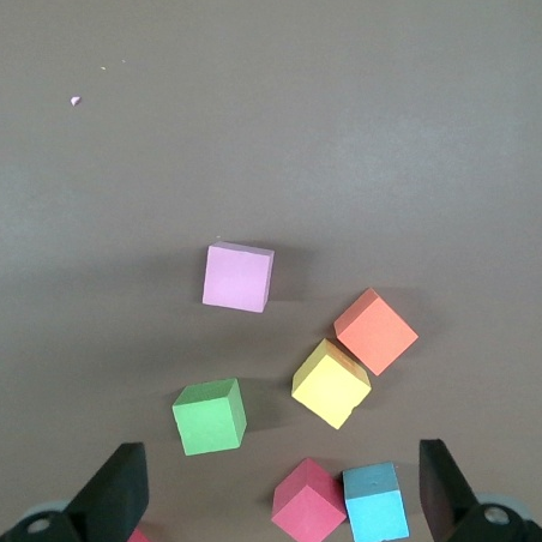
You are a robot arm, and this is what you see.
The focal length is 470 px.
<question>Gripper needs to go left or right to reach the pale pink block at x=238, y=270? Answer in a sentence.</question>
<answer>To center on the pale pink block at x=238, y=270, the arm must translate left.</answer>
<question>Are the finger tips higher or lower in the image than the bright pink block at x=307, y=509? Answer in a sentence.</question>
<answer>The finger tips are higher in the image.</answer>
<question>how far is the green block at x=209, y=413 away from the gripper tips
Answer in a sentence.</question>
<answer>Measured at the fingertips, my distance to the green block at x=209, y=413 is 34.7 cm.</answer>
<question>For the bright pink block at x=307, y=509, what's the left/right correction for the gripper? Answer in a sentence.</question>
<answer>Seen from the wrist camera, the bright pink block at x=307, y=509 is offset from the fingertips by 0.6 cm to the right.</answer>
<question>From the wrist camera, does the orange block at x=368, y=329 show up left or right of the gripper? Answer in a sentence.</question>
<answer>Compared with the jaws, the orange block at x=368, y=329 is off to the right.</answer>
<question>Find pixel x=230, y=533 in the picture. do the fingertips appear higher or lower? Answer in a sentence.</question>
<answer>The fingertips are higher in the picture.</answer>
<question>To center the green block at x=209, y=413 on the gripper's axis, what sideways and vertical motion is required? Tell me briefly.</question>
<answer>It's 9.7 cm to the left and 11.9 cm down.</answer>
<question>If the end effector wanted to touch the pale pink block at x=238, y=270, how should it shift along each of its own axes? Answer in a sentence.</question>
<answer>Go 6.3 cm to the left, 3.2 cm up and 30.8 cm forward.</answer>
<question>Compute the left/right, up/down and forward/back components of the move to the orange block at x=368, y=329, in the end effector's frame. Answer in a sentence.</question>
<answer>Move the gripper 6.9 cm to the right, 2.9 cm down and 30.8 cm forward.</answer>
